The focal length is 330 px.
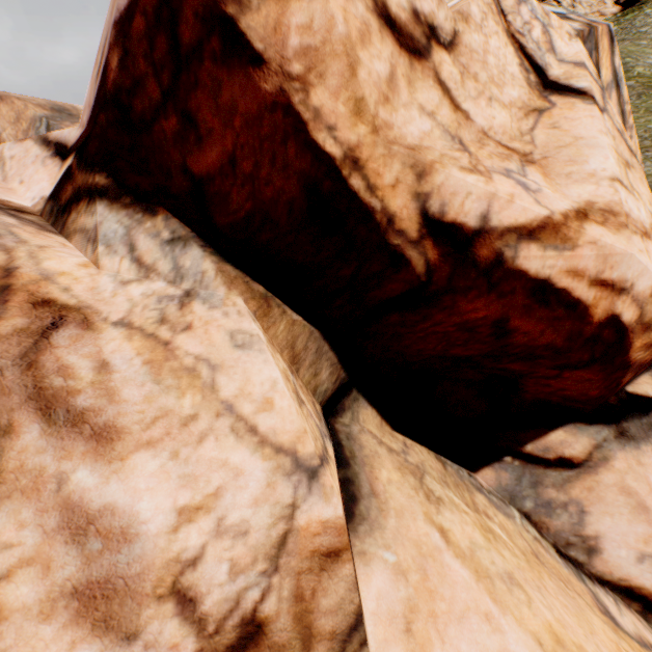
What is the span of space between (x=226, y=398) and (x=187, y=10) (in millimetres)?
3692

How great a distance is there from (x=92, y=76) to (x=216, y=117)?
2.36 metres

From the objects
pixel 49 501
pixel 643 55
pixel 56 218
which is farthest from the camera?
pixel 643 55

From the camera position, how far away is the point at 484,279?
14.0 feet

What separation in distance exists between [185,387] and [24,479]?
1.33 m

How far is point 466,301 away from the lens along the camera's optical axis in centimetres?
435

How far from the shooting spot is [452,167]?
13.7 feet

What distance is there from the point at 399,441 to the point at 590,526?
3142mm

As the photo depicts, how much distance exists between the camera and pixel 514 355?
16.1ft

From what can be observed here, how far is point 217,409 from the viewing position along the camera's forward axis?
309 cm

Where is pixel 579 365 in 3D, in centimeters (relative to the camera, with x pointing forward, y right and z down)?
(469, 358, 57)

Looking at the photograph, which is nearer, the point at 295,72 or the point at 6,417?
the point at 6,417

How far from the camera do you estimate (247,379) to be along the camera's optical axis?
3.38m

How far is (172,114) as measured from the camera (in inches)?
147

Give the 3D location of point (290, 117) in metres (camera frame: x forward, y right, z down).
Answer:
(3.51, -0.38, -2.20)

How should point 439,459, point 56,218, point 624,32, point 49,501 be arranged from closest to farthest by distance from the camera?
point 49,501 < point 56,218 < point 439,459 < point 624,32

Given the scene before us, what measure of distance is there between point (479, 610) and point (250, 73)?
19.8 feet

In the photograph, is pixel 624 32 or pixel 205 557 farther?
pixel 624 32

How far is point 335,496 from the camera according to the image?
9.64 ft

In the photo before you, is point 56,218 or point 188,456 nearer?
point 188,456

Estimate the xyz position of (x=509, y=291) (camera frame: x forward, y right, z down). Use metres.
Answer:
(4.32, 2.38, -0.45)

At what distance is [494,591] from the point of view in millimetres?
3711

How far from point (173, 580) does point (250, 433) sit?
122 cm
